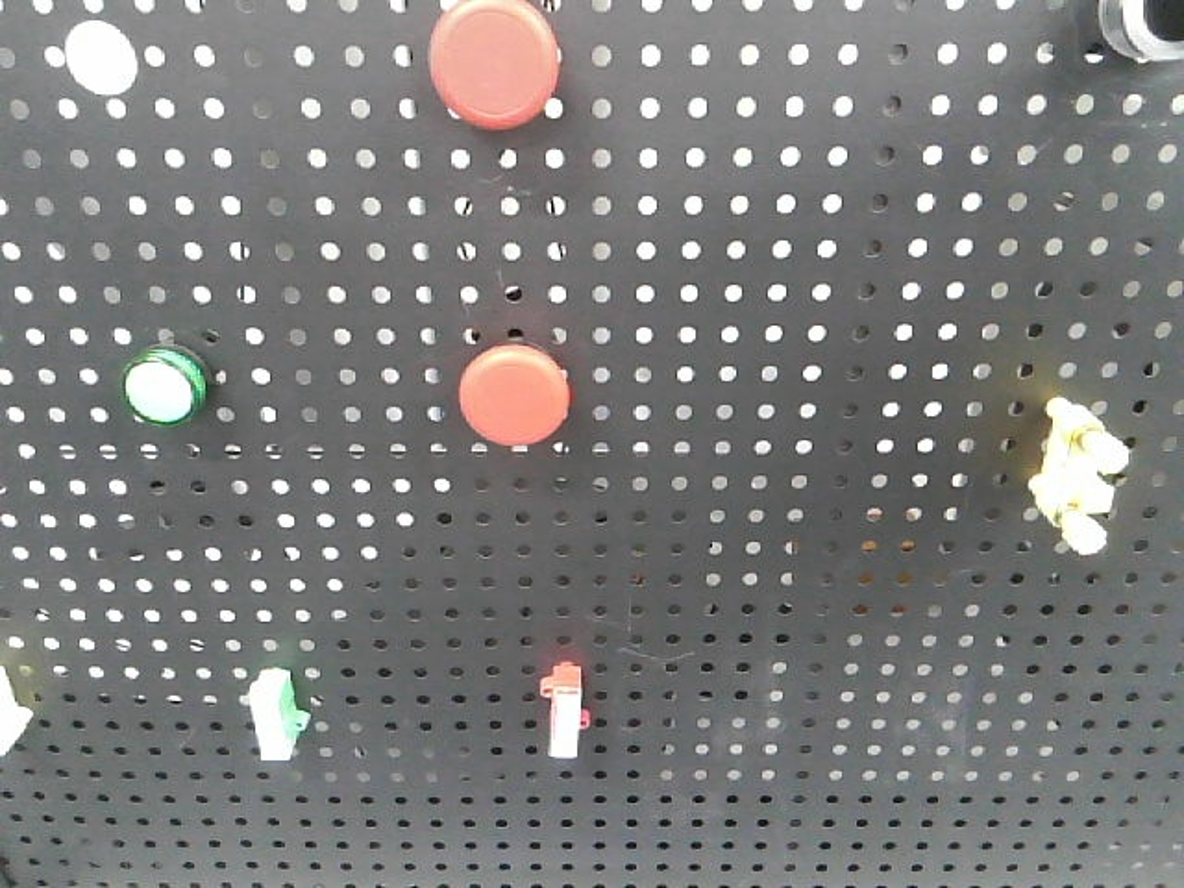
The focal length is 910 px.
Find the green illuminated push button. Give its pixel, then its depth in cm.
(163, 387), 32.8 cm
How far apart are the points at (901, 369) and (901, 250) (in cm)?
4.5
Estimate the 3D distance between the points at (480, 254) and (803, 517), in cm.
16.5
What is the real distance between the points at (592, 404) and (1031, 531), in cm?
19.0
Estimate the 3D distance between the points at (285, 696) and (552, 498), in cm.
14.8
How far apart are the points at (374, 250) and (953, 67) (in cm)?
20.2
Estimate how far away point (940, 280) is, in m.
0.33
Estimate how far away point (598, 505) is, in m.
0.37
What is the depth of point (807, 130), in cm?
30.4
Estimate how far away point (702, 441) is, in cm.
35.2
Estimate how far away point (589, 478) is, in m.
0.36
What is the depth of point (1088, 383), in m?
0.34
